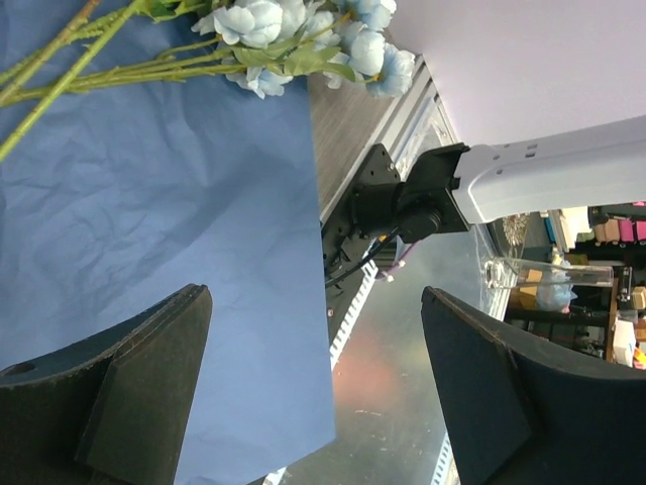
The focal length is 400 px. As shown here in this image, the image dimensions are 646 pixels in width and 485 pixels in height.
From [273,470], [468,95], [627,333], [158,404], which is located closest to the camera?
[158,404]

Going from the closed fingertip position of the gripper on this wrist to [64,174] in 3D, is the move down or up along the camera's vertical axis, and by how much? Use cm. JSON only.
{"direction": "up", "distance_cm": 6.5}

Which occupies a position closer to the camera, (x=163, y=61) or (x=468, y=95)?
(x=163, y=61)

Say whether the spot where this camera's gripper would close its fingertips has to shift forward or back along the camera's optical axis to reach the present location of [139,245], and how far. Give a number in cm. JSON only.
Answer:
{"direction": "forward", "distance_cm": 14.5}

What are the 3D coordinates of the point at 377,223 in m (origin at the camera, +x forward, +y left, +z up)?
(0.452, -0.060, 0.024)

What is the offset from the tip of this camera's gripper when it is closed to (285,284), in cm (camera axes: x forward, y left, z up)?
(24.8, 3.5, -2.2)

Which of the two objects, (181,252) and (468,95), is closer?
(181,252)

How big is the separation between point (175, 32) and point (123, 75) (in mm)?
65

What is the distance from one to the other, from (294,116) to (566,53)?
408mm

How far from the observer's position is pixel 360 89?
0.51 m

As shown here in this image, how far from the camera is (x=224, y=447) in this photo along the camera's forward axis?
1.082 ft

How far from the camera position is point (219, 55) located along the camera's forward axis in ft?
1.04

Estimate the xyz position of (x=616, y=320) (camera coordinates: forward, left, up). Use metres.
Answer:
(2.395, -1.787, -0.465)

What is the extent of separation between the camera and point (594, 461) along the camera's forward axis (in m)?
0.06

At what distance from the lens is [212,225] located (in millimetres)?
340

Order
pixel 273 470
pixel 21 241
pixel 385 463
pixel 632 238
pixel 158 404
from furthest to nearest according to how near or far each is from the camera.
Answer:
pixel 632 238 > pixel 385 463 > pixel 273 470 > pixel 21 241 > pixel 158 404

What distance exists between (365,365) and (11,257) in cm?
38.8

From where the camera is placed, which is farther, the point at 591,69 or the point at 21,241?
the point at 591,69

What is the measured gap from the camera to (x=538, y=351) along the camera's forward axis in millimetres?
84

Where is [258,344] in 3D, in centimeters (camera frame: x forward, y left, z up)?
(36.8, 6.0, -9.2)

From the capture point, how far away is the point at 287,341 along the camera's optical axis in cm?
39.3

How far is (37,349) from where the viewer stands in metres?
0.25

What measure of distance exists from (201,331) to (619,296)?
3.04 meters

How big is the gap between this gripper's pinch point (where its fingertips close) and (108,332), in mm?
73

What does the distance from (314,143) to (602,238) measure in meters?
4.80

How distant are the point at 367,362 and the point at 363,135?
0.29 metres

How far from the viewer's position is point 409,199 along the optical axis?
0.40 meters
